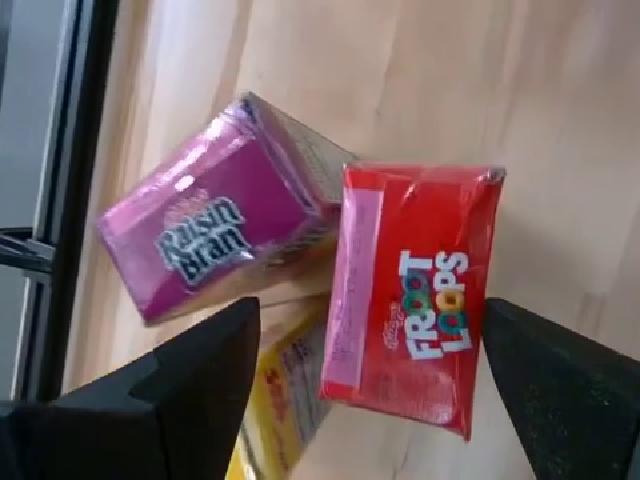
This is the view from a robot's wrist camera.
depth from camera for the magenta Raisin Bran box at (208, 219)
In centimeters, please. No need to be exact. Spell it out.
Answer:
Thirteen centimetres
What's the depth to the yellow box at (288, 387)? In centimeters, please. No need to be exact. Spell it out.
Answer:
Fifteen centimetres
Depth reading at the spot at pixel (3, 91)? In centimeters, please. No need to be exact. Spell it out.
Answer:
One hundred thirty-five centimetres
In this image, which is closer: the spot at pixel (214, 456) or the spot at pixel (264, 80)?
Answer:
The spot at pixel (214, 456)
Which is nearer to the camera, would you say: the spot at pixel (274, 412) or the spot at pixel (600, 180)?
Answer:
The spot at pixel (274, 412)
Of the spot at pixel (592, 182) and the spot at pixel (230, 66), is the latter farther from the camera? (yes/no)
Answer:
Yes
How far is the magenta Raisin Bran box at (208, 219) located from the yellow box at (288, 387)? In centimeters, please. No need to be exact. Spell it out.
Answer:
Six centimetres
